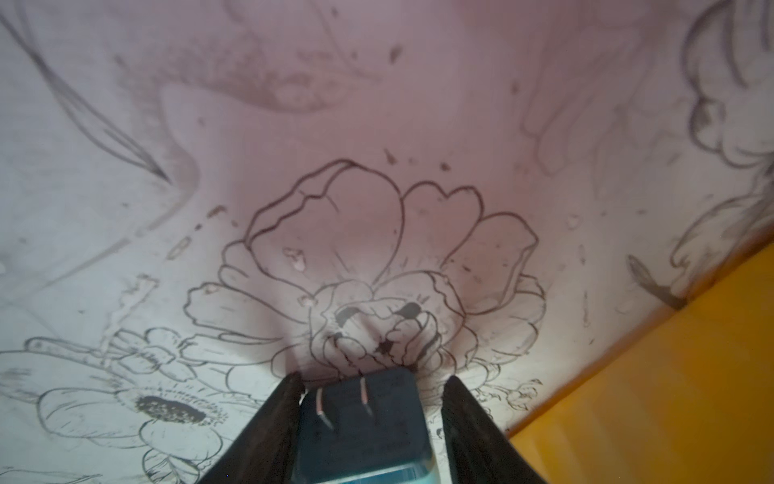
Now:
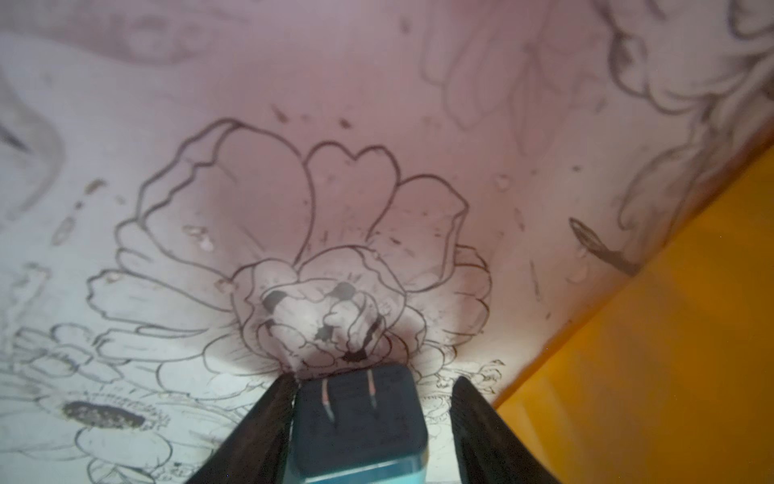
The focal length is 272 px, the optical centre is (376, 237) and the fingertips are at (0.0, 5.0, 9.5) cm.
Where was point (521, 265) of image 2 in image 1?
[575, 295]
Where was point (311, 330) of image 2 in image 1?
[372, 344]
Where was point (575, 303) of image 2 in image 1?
[619, 331]
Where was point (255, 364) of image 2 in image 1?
[316, 371]
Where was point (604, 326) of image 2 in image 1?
[643, 354]
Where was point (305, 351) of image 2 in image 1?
[363, 362]
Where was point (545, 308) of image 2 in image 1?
[590, 335]
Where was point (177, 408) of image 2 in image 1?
[237, 407]
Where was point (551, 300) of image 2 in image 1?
[597, 327]
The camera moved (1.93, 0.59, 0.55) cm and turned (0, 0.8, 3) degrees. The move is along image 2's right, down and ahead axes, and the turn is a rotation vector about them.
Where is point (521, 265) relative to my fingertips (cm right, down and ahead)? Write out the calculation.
In image 1: (575, 295)
Lens distortion: small
Without the rotation = (575, 295) rotated by (0, -0.8, -3) degrees = (572, 284)
Parallax in x = 572 - 521 = 51 px
Pixels from centre = 572 - 376 = 196 px
Depth = (focal length × move right - pixels from centre × move ahead) / parallax = (272 × 1.93 - 196 × 0.55) / 51 = (524.96 - 107.8) / 51 = 417.16 / 51 = 8.2 cm
Right of the camera = (x - centre x) × depth / focal length = (521 - 376) × 8.2 / 272 = 4.4 cm
Down from the camera = (y - centre y) × depth / focal length = (265 - 237) × 8.2 / 272 = 0.8 cm
Offset = (right, down, depth) - fingertips = (4.4, 0.8, 8.2) - (0.0, 5.0, 9.5) = (4.4, -4.2, -1.3) cm
Between the fingers? no
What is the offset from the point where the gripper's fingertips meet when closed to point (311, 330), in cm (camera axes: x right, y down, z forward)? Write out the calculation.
In image 1: (372, 344)
Lens distortion: small
Without the rotation = (372, 344) rotated by (0, -0.8, -3) degrees = (374, 344)
Parallax in x = 374 - 311 = 63 px
Pixels from centre = 374 - 376 = -2 px
Depth = (focal length × move right - pixels from centre × move ahead) / parallax = (272 × 1.93 - (-2) × 0.55) / 63 = (524.96 - (-1.1)) / 63 = 526.06 / 63 = 8.4 cm
Right of the camera ≈ -2.0 cm
Down from the camera ≈ 2.7 cm
Offset = (right, down, depth) - fingertips = (-2.0, 2.7, 8.4) - (0.0, 5.0, 9.5) = (-2.0, -2.3, -1.1) cm
Between the fingers? no
